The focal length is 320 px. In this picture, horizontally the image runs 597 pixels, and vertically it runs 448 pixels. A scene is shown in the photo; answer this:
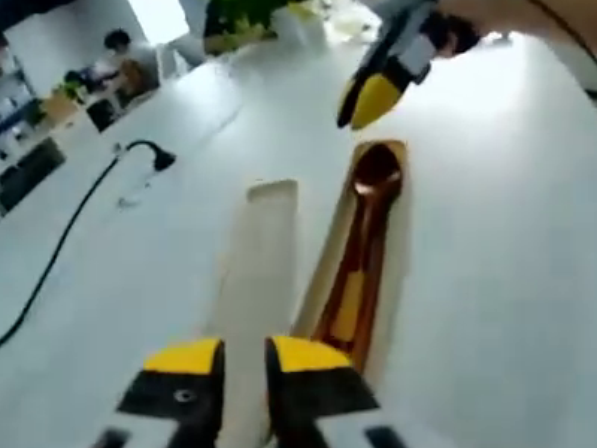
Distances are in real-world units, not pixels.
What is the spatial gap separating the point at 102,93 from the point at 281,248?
285.6cm

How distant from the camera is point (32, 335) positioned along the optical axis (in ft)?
0.76

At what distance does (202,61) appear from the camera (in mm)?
1327

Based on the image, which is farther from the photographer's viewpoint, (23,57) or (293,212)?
(23,57)

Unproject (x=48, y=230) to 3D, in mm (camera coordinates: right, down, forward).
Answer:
(-420, 20, 407)

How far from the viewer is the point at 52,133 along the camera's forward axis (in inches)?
72.67

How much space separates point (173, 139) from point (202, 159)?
0.15 m

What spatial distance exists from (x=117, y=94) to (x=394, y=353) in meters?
2.99

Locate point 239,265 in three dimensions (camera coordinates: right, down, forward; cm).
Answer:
(-4.6, 3.3, 24.3)

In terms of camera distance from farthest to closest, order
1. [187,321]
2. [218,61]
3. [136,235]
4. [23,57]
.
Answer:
[23,57]
[218,61]
[136,235]
[187,321]

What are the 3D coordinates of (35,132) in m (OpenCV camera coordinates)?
(-2.268, -0.776, 1.916)

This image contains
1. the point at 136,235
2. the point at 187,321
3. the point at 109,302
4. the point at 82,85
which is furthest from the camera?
the point at 82,85

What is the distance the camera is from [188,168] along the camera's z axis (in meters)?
0.40

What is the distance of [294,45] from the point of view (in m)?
0.82

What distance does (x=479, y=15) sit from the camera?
0.708ft

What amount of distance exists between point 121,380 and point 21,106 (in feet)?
15.36

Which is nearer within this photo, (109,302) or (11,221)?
(109,302)

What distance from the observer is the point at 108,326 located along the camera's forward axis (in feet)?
0.74

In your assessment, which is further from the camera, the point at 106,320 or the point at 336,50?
the point at 336,50

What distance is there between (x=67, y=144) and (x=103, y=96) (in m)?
0.58

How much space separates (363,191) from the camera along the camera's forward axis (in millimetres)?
246

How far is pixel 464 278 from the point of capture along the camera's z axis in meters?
0.18

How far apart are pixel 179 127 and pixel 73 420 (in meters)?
0.53
